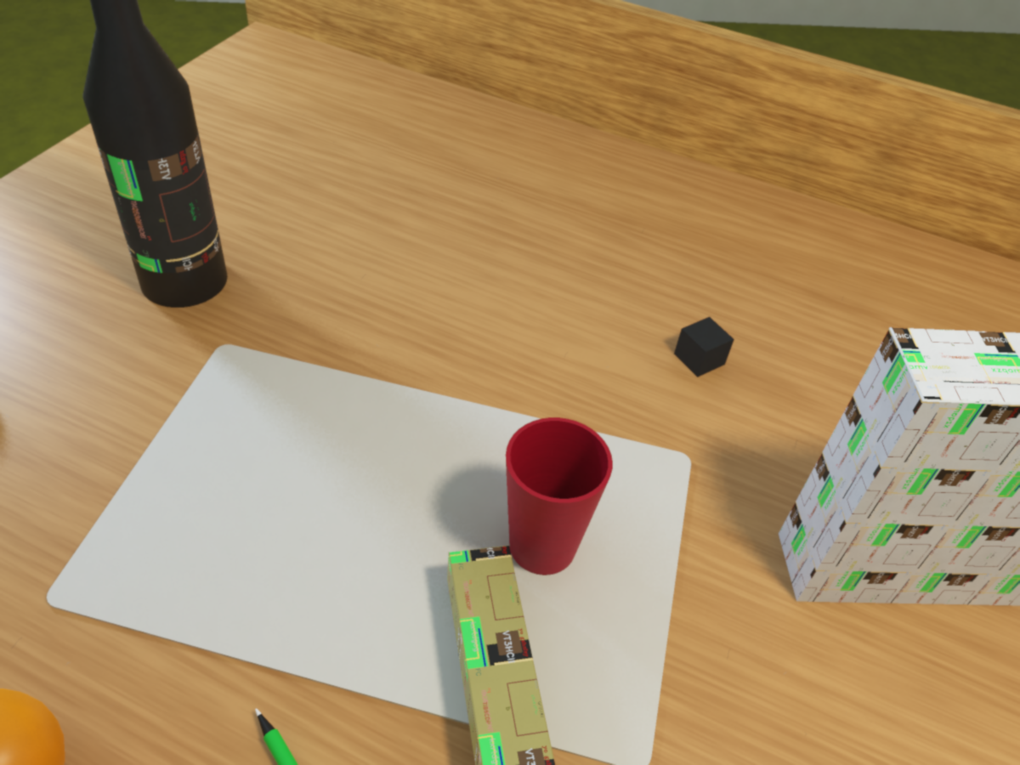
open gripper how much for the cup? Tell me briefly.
Width-wise, the cup comes in at 6.0 centimetres.
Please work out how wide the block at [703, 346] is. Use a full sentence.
A gripper closing on the block at [703, 346] needs an opening of about 4.8 centimetres.
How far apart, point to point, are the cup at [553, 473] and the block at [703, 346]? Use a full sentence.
The 3D distance between the cup at [553, 473] and the block at [703, 346] comes to 21.0 centimetres.
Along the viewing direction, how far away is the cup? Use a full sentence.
As far as I can tell, the cup is 61.5 centimetres from the camera.
